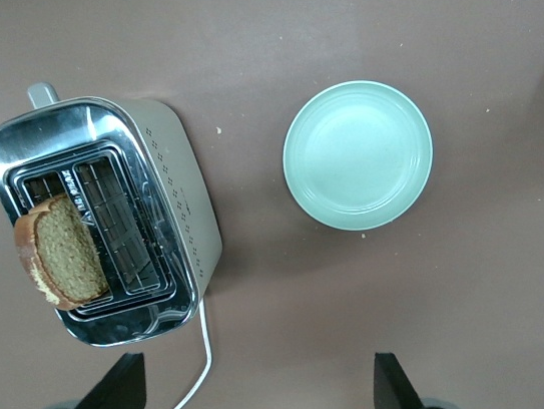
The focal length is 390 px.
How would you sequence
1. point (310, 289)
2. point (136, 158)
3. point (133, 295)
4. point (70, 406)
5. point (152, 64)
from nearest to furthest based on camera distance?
point (136, 158) < point (133, 295) < point (152, 64) < point (310, 289) < point (70, 406)

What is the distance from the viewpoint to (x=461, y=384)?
62.1cm

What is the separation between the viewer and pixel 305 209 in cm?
53.2

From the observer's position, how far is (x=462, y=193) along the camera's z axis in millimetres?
544

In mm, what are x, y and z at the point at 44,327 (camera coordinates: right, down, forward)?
(-359, 194, 617)

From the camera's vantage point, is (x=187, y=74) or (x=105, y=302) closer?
(x=105, y=302)

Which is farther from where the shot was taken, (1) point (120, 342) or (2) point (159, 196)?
(1) point (120, 342)

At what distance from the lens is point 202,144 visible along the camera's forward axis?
21.22 inches

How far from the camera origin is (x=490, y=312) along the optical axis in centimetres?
58.8

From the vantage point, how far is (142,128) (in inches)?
14.81

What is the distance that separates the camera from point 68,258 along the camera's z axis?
1.233ft

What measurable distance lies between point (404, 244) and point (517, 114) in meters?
0.23

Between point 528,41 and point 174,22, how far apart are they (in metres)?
0.46

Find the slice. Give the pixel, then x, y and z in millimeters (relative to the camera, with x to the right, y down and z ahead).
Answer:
[63, 253], at (-197, 46, 371)

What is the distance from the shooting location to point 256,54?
1.669ft

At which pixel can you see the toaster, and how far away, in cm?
[177, 194], 41.2 cm

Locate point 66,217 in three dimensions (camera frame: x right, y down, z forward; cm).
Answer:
(-20.2, 1.3, 38.7)

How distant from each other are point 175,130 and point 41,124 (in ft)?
0.51

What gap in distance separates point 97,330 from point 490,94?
56.0 cm
